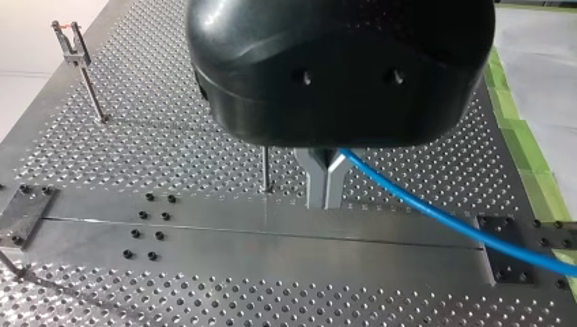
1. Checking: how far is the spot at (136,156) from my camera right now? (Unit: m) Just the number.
0.624
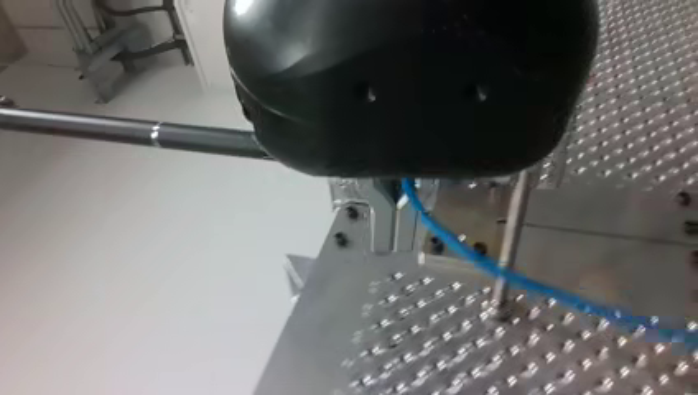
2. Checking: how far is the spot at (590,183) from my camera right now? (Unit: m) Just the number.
0.399
